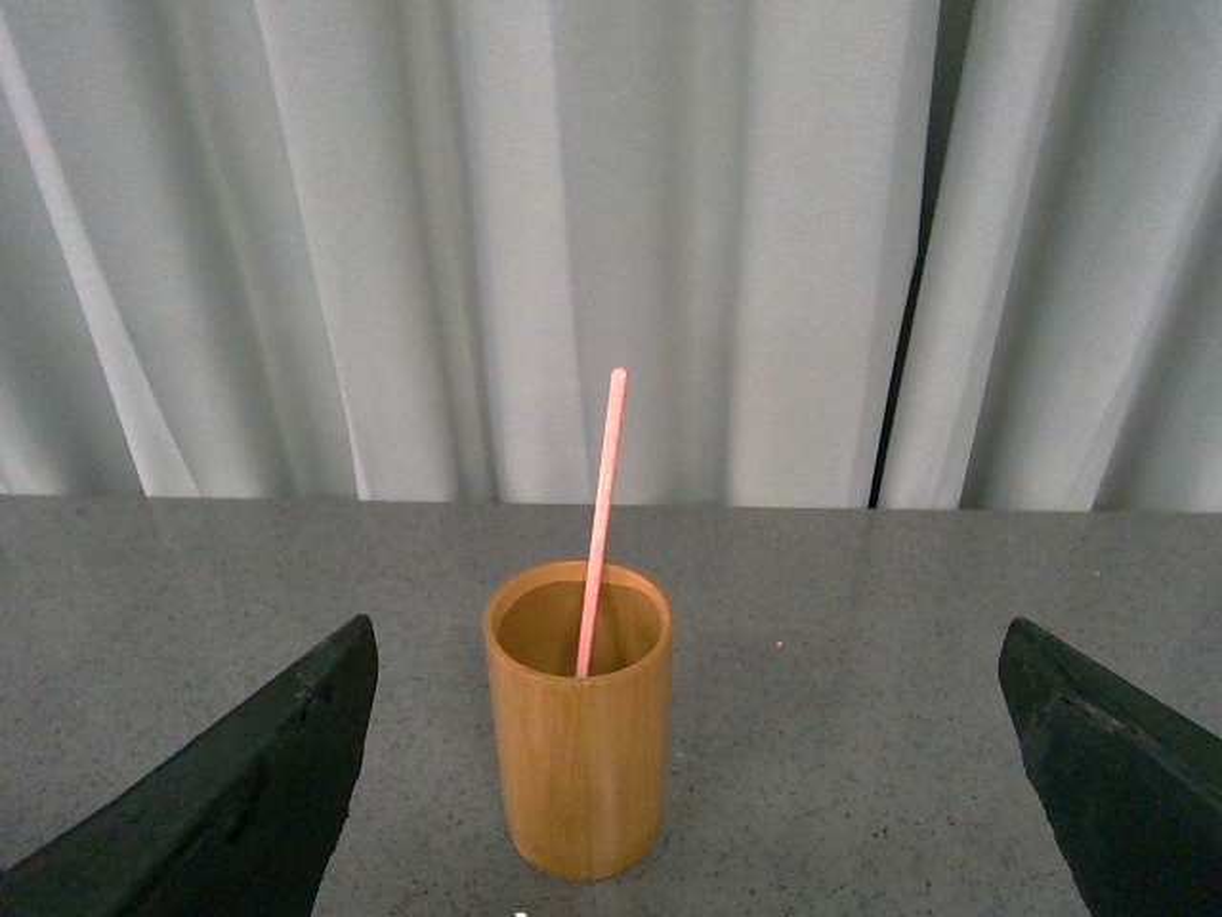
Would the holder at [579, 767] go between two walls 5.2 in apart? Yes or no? yes
